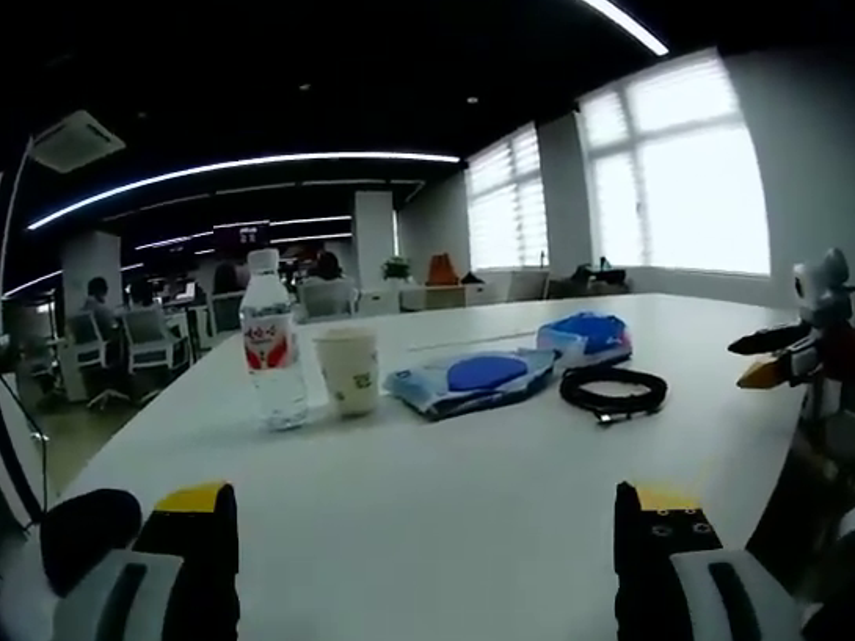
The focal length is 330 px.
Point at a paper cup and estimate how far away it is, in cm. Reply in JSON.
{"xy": [352, 372], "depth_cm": 31.4}
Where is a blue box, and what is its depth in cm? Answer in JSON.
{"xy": [590, 337], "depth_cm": 42.7}
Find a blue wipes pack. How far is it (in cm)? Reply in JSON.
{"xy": [471, 380], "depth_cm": 37.2}
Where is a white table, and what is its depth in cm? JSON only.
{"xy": [455, 500], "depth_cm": 19.5}
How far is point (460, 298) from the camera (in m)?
3.908
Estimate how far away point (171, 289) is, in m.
2.918
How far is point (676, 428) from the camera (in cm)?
23.6
